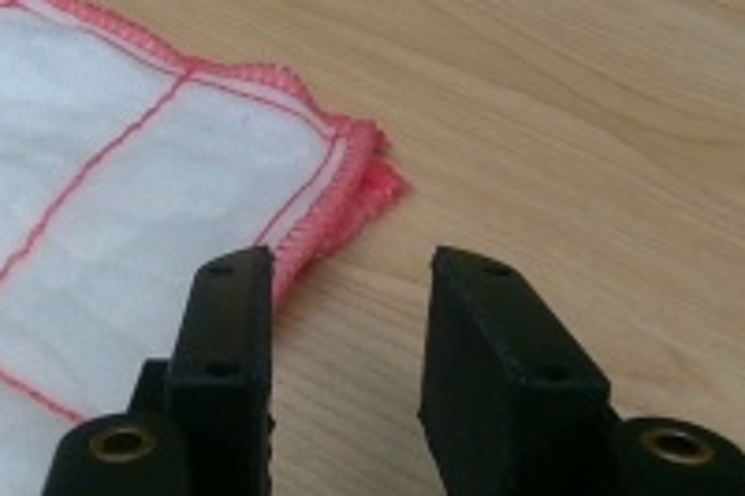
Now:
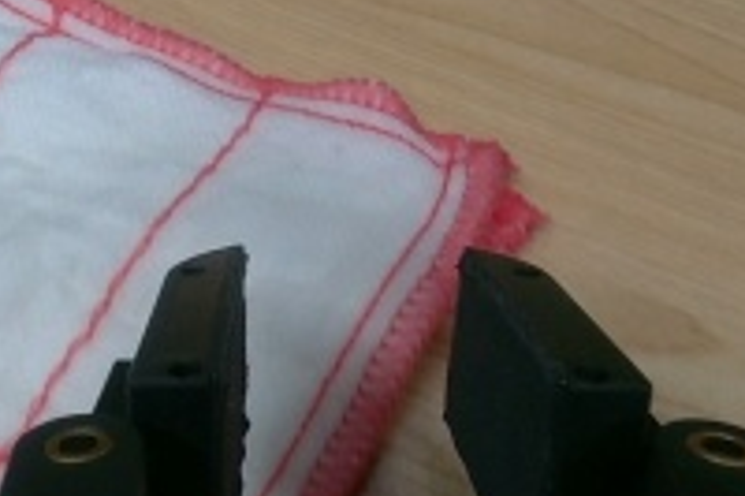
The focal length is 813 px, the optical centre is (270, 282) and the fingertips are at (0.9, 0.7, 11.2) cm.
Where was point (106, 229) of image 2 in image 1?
[45, 166]
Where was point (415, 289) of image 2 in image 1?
[293, 229]
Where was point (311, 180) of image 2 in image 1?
[219, 140]
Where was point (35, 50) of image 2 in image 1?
out of view
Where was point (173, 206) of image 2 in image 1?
[103, 153]
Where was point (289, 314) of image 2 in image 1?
[192, 243]
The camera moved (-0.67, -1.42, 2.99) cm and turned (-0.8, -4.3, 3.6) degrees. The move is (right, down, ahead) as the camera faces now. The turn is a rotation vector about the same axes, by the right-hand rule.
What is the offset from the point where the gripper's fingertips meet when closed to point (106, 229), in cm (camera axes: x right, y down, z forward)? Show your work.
In image 1: (45, 166)
Lens distortion: small
Without the rotation = (45, 166) rotated by (0.8, 4.3, -3.6) degrees = (102, 169)
Disparity in y = 169 - 229 = -60 px
Pixels from centre = 169 - 282 = -113 px
Depth = (focal length * move down - pixels from centre * move ahead) / disparity = (813 * (-1.42) - (-113) * 2.99) / (-60) = (-1154.46 - (-337.87)) / (-60) = -816.59 / (-60) = 13.6 cm
Right of the camera = (x - centre x) * depth / focal length = (106 - 270) * 13.6 / 813 = -2.7 cm
Down from the camera = (y - centre y) * depth / focal length = (229 - 282) * 13.6 / 813 = -0.9 cm
Offset = (right, down, depth) - fingertips = (-2.7, -0.9, 13.6) - (0.9, 0.7, 11.2) = (-3.6, -1.6, 2.4) cm
Between the fingers? no
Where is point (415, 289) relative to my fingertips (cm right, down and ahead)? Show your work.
In image 1: (293, 229)
Lens distortion: small
Without the rotation = (293, 229) rotated by (0.8, 4.3, -3.6) degrees = (351, 214)
Disparity in y = 214 - 289 = -75 px
Pixels from centre = 214 - 282 = -68 px
Depth = (focal length * move down - pixels from centre * move ahead) / disparity = (813 * (-1.42) - (-68) * 2.99) / (-75) = (-1154.46 - (-203.32)) / (-75) = -951.14 / (-75) = 12.7 cm
Right of the camera = (x - centre x) * depth / focal length = (415 - 270) * 12.7 / 813 = 2.3 cm
Down from the camera = (y - centre y) * depth / focal length = (289 - 282) * 12.7 / 813 = 0.1 cm
Offset = (right, down, depth) - fingertips = (2.3, 0.1, 12.7) - (0.9, 0.7, 11.2) = (1.4, -0.6, 1.5) cm
Between the fingers? maybe
